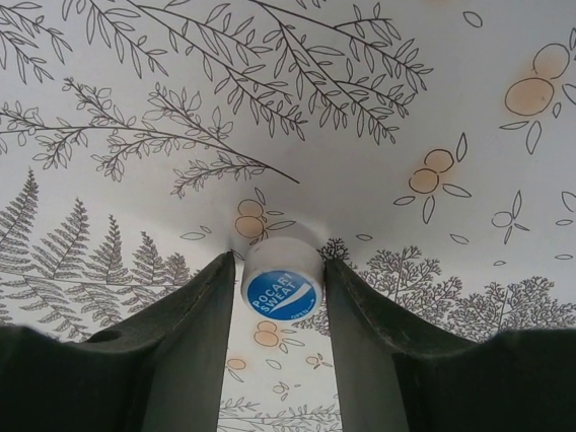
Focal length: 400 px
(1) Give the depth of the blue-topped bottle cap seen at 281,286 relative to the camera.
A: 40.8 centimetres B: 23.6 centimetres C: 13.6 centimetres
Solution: C: 13.6 centimetres
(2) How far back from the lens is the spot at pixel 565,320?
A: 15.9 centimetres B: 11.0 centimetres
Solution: A: 15.9 centimetres
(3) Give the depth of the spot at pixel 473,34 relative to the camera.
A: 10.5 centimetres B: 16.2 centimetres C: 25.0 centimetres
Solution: A: 10.5 centimetres
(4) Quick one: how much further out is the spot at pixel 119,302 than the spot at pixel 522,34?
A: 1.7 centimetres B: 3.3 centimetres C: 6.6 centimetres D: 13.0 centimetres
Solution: C: 6.6 centimetres
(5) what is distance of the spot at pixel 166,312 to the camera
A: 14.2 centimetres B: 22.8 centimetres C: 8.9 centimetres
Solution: C: 8.9 centimetres
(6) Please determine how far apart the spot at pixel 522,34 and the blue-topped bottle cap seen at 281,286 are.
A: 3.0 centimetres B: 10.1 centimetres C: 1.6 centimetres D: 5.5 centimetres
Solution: B: 10.1 centimetres
